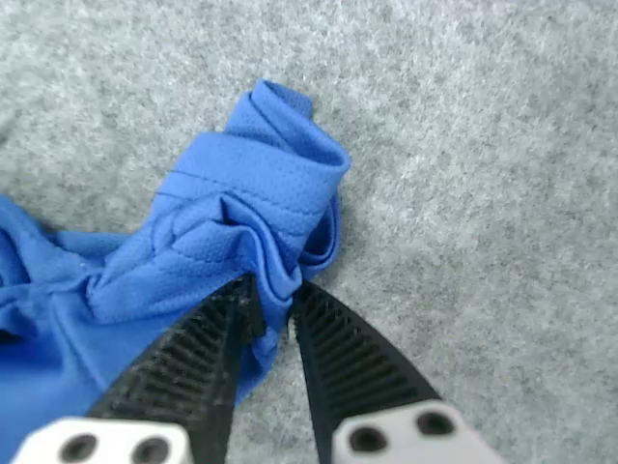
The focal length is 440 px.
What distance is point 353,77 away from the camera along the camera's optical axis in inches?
5.10

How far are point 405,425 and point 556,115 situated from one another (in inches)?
4.25

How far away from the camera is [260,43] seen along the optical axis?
12.7 centimetres

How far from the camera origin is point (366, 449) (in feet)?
0.24

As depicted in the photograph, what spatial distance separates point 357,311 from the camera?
14.1 centimetres

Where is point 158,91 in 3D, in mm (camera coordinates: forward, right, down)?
(128, -42, -39)

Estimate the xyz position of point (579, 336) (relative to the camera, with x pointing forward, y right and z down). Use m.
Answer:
(0.145, 0.091, 0.036)

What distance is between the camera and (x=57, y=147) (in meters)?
0.13

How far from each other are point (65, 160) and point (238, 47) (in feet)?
0.20

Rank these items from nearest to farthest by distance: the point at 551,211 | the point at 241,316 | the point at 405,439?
the point at 405,439 < the point at 241,316 < the point at 551,211

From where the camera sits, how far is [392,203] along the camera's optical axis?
136 millimetres

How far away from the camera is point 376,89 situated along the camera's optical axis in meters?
0.13

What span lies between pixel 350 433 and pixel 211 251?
2.49 inches

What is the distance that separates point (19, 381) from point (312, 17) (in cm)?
13.1

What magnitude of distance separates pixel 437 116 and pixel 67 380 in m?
0.13

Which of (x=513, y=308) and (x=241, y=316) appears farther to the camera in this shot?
(x=513, y=308)

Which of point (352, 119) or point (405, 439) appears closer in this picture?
point (405, 439)

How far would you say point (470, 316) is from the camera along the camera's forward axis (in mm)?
142

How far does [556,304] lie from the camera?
0.469 feet

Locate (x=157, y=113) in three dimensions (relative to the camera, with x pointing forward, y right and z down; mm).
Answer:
(129, -43, -33)

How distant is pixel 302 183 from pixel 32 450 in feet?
0.26

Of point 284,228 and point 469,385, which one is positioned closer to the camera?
point 284,228

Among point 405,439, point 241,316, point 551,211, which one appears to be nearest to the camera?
point 405,439
